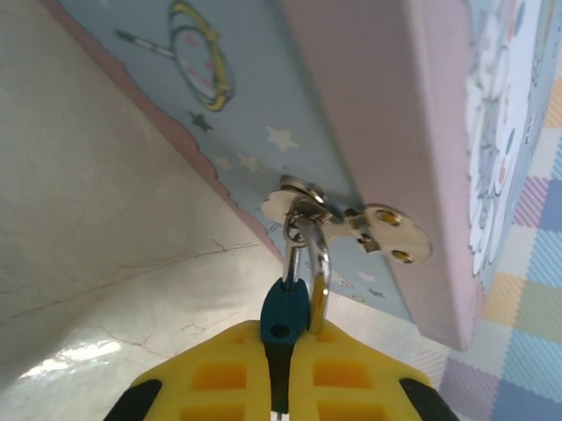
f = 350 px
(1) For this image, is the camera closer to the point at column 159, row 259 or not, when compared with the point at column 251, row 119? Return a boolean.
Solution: false
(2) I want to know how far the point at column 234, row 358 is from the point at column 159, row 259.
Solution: 4.5 cm
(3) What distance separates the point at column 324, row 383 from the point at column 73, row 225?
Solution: 6.8 cm
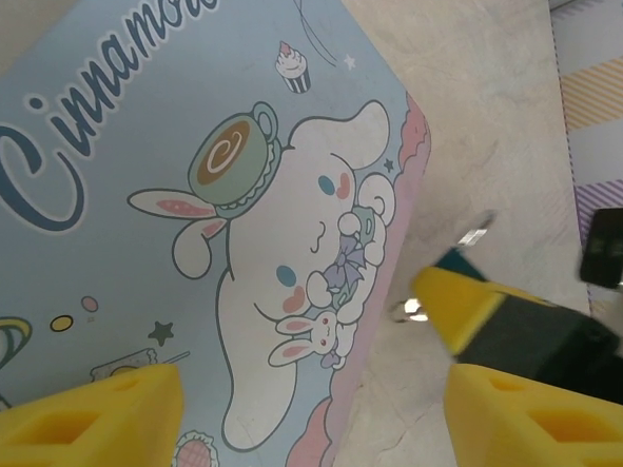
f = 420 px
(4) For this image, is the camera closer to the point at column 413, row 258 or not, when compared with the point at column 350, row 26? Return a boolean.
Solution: false
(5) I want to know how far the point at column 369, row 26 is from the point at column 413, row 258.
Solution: 17.1 cm
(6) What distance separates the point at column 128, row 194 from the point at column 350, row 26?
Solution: 10.4 cm
